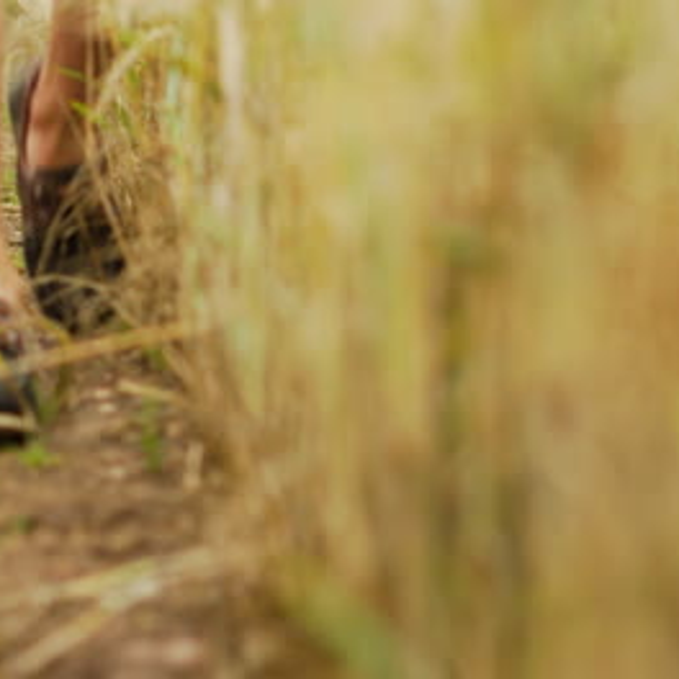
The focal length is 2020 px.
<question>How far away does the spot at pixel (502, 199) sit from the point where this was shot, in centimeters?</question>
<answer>104.4 centimeters</answer>
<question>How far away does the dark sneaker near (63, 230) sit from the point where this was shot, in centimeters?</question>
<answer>187.6 centimeters</answer>
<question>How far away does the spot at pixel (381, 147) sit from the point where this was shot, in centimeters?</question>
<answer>105.7 centimeters</answer>
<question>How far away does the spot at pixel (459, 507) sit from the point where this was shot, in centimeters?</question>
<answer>105.4 centimeters</answer>
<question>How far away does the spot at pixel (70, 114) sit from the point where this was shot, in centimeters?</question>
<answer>186.6 centimeters</answer>
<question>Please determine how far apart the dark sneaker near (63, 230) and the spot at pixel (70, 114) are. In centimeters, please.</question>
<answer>10.7 centimeters</answer>
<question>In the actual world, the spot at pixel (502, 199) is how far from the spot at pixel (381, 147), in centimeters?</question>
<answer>6.8 centimeters</answer>
